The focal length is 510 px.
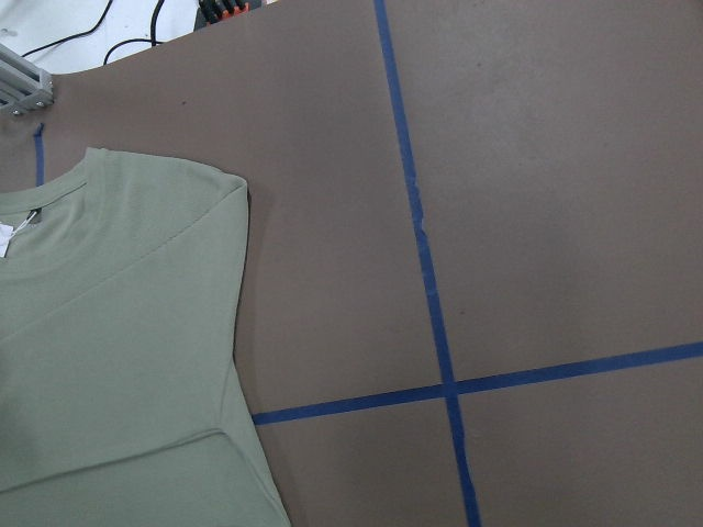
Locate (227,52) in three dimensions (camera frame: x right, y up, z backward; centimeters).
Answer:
(-12.7, 21.4, -51.7)

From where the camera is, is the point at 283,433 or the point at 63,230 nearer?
the point at 283,433

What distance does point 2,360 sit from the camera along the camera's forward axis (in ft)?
1.71

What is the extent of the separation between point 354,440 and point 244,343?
5.06 inches

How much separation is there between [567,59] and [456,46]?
9.4cm

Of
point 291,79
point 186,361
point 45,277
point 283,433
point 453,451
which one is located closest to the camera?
point 453,451

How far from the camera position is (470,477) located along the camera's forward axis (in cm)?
38.1

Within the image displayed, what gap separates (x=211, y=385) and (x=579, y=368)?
299 millimetres

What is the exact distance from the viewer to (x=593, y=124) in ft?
1.33

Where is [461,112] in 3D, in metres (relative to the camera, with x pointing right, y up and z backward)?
(0.094, 0.129, -0.437)

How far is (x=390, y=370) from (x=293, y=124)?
244 millimetres

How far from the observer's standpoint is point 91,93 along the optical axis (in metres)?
0.56

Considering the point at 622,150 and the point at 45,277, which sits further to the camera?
the point at 45,277

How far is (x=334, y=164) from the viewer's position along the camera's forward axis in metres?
0.46

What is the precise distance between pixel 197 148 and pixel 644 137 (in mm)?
397

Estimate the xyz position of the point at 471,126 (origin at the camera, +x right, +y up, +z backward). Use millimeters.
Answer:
(101, 115, -432)

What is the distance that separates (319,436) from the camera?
1.370 feet

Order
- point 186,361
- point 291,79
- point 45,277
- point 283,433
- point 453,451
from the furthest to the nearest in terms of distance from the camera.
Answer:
point 45,277 → point 291,79 → point 186,361 → point 283,433 → point 453,451

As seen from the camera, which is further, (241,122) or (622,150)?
(241,122)

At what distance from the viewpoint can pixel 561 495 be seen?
36.2cm

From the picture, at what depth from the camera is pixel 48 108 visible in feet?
1.86

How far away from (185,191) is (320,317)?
191 millimetres

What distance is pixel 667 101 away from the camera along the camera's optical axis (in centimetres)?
39.3
